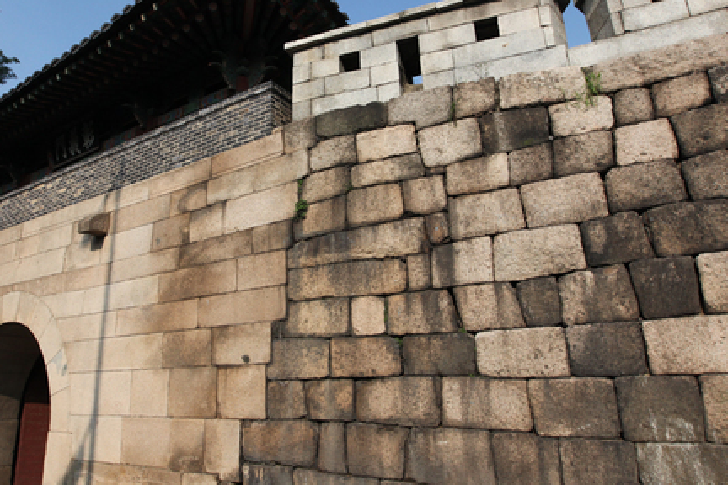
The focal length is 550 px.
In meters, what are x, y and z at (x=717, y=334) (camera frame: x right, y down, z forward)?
(1.98, 0.51, 3.44)

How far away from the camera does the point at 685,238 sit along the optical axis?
3632 mm

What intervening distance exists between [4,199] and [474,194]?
22.9 feet

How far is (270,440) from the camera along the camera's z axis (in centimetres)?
447

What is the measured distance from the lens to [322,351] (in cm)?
442

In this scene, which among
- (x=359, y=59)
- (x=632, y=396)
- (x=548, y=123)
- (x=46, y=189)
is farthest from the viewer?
(x=46, y=189)

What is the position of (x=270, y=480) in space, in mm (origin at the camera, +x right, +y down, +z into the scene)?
(-754, 1870, 4404)

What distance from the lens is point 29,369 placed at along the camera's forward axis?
25.3 ft

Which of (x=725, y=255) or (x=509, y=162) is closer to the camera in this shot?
(x=725, y=255)

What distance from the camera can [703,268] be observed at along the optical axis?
11.6 feet

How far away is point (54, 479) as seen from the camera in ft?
18.7

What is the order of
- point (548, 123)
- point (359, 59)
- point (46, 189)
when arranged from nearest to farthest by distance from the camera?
1. point (548, 123)
2. point (359, 59)
3. point (46, 189)

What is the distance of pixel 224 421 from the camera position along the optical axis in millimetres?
4742

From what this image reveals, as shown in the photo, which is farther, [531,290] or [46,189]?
[46,189]

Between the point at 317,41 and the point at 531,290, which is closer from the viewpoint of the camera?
the point at 531,290

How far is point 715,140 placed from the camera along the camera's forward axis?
3.74 meters

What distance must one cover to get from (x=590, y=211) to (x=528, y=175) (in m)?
0.48

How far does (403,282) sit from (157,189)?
316cm

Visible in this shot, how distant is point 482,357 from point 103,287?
166 inches

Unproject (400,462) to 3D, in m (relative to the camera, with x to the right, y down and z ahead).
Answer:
(0.23, 1.51, 3.98)

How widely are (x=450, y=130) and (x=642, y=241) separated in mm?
1548

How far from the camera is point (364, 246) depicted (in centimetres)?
447

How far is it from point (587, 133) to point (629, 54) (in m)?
0.69
